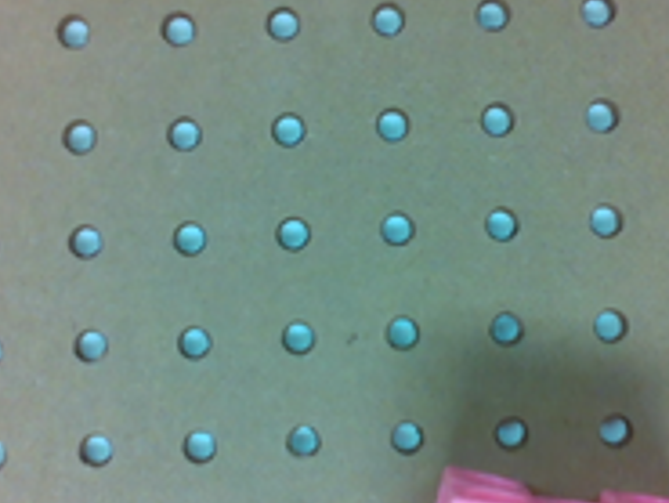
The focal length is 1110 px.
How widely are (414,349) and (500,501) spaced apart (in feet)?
0.157

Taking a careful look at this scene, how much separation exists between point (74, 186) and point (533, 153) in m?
0.108

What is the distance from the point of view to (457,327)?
10.23 inches

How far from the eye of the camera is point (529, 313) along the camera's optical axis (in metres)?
0.260

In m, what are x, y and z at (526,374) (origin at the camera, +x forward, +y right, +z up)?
(0.259, 0.045, -0.029)

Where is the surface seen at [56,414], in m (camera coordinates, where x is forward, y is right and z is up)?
(0.262, -0.065, -0.038)

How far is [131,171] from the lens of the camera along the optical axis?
0.264 meters

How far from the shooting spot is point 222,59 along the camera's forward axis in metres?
0.265

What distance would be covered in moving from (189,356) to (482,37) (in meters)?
0.102

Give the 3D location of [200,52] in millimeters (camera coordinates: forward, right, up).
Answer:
(265, -31, 47)

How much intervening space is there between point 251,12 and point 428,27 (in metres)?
0.042

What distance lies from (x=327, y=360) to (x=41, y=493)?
2.92 inches

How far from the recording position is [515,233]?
26.1 cm

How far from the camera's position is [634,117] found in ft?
0.855

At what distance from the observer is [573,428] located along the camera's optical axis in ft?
0.846

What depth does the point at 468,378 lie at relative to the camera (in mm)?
259

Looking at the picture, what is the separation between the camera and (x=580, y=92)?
261mm

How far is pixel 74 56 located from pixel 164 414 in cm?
8.7
